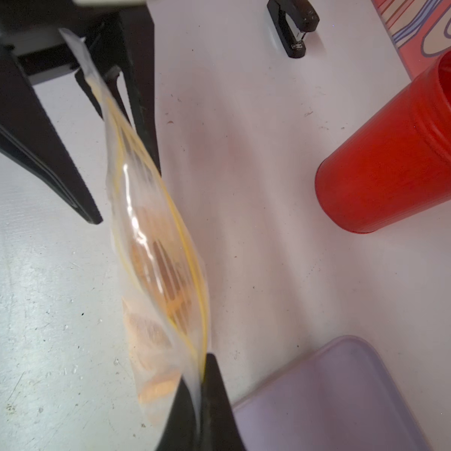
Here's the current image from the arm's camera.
Q: how far r the fingers from the lilac tray at (332,404)
Answer in millimetres. No need to be exact. Number only.
A: 240
Q: what's the in-plane offset to the red cup at (377,173) from the tool tip's line
Answer in millimetres. No need to be exact.
A: right: 164; up: 21
Q: Along the gripper's pointing direction, would the red cup at (377,173) lie beyond a 87 mm advance?
A: Yes.
